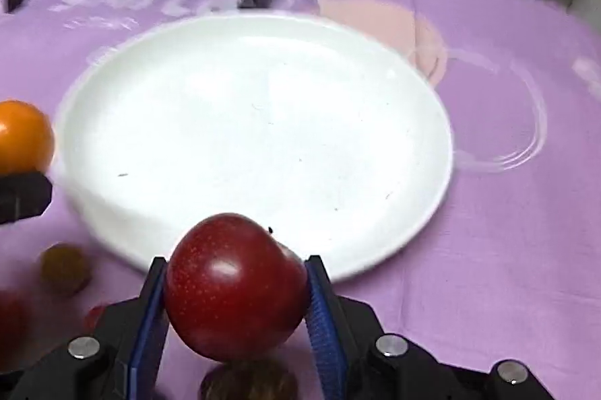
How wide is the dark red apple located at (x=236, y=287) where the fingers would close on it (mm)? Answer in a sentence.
Width-wise, the dark red apple located at (x=236, y=287) comes in at 37mm.
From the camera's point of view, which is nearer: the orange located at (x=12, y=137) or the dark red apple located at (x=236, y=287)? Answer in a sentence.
Out of the orange located at (x=12, y=137) and the dark red apple located at (x=236, y=287), closest to the camera is the dark red apple.
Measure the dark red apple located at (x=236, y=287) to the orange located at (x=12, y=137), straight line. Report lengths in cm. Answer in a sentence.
From the dark red apple located at (x=236, y=287) to the orange located at (x=12, y=137) it is 10.8cm.
